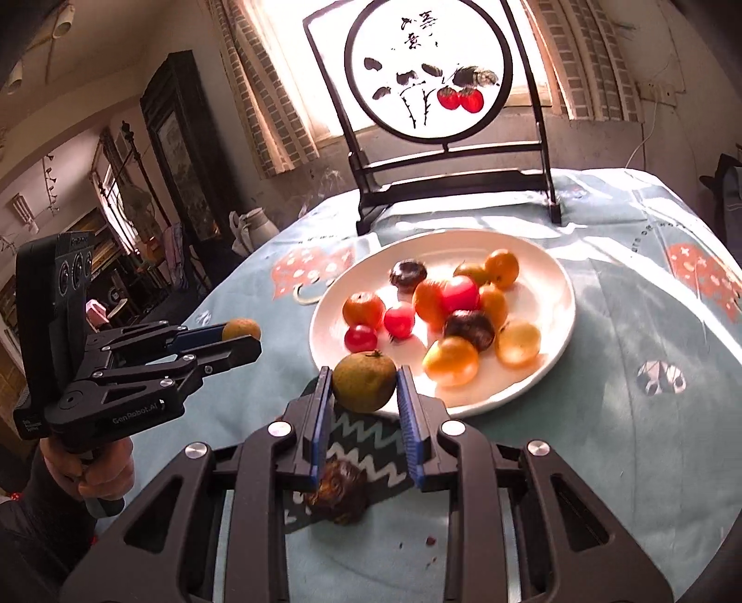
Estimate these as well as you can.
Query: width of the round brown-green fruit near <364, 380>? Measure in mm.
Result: 26
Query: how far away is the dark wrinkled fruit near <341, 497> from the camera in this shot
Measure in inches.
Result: 5.9
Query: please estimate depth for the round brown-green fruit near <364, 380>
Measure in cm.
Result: 10.7
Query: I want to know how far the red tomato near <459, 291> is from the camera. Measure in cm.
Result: 21.8
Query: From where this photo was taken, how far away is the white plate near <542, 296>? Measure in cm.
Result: 24.0
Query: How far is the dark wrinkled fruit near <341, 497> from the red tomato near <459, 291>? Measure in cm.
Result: 17.3
